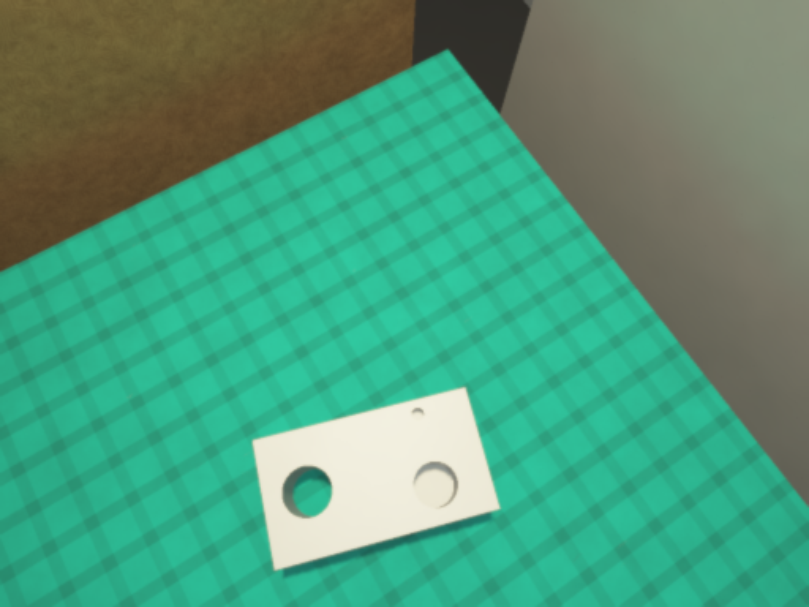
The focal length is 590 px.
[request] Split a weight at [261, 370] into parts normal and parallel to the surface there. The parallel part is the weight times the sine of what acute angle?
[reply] about 0 degrees
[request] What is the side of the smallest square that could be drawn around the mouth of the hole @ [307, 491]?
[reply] about 46mm
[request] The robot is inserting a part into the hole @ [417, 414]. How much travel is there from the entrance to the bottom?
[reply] about 15mm
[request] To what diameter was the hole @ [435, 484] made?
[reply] about 41mm
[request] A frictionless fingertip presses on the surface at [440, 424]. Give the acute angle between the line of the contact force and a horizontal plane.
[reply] about 90 degrees
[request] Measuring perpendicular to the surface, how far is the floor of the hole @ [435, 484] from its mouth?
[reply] about 39mm
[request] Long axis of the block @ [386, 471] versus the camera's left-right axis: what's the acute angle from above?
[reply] about 14 degrees
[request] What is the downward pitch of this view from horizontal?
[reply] about 71 degrees
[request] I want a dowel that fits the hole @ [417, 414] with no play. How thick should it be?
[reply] about 12mm
